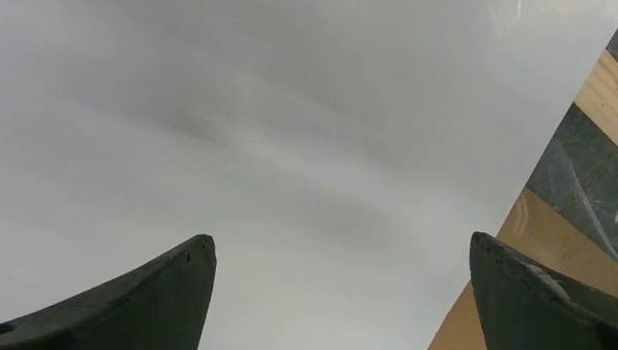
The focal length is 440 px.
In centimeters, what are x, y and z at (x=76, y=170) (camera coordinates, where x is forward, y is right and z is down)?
(21.9, -11.0, -0.2)

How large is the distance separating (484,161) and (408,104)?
1.77 inches

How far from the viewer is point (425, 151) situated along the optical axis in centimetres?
19.4

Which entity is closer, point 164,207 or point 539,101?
point 539,101

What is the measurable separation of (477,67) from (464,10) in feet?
0.07

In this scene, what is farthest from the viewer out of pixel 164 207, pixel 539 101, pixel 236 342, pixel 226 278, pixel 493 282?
pixel 236 342

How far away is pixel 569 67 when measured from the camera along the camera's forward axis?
0.17m

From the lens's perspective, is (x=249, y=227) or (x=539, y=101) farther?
(x=249, y=227)

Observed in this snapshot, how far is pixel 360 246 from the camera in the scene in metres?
0.23

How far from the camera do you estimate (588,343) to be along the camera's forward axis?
71 mm

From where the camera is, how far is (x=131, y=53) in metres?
0.18

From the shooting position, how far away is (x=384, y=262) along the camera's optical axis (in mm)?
233

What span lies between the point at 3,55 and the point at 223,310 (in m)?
0.17

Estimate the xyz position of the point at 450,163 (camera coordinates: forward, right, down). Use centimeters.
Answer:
(19.6, 6.4, -0.5)

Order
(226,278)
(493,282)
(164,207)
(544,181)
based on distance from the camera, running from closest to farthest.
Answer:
(493,282) < (544,181) < (164,207) < (226,278)

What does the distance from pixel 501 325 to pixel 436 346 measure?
0.559 feet

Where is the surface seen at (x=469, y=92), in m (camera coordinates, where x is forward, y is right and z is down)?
(0.176, 0.065, -0.034)

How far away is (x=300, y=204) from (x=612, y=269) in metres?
0.17

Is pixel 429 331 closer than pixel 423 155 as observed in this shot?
No

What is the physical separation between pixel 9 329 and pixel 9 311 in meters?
0.25

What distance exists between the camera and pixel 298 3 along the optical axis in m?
0.17

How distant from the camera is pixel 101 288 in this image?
0.10 meters

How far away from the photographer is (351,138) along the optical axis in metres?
0.19
